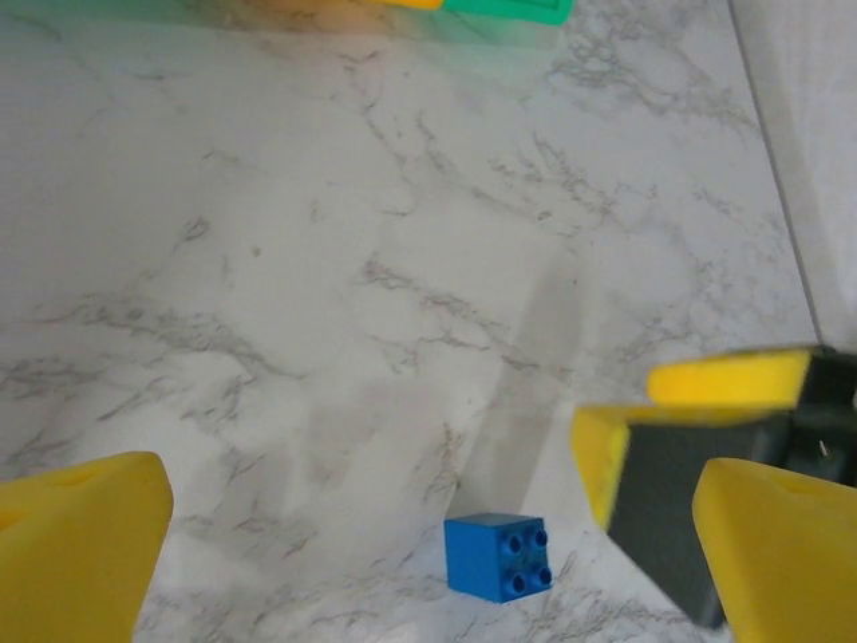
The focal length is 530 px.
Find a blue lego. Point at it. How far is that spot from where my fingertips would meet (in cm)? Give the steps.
Where the fingertips would meet: pixel (432, 482), depth ≈ 9.5 cm
Blue lego: pixel (496, 549), depth ≈ 22.6 cm
Forward = object depth - fingertip depth = 22.6 - 9.5 = 13.1 cm
Right of the fingertips ≈ 2.9 cm
Down from the fingertips ≈ 7.0 cm
Total distance = √(forward² + right² + down²) = √(13.1² + 2.9² + 7.0²) = 15.1 cm
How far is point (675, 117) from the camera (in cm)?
50.5
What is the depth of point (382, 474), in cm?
24.7
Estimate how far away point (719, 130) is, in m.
0.557
